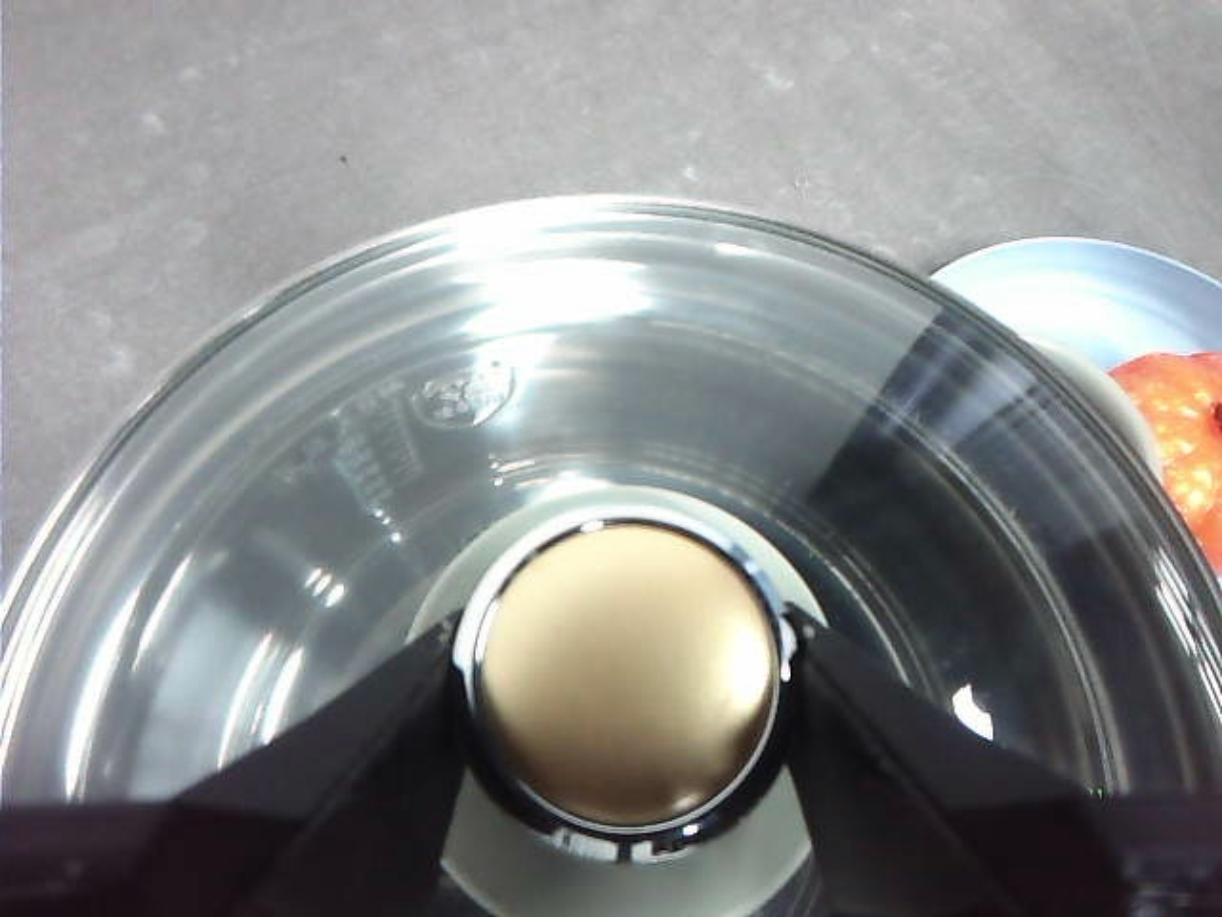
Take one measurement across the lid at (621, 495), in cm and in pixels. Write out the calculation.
Real size ≈ 19.9 cm
Opposite edges: (64, 502), (1158, 490)
Size in pixels = sqrt((1158 - 64)^2 + (502 - 490)^2) = 1094 px
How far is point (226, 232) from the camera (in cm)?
36.6
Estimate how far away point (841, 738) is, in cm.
10.6
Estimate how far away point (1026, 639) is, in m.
0.172
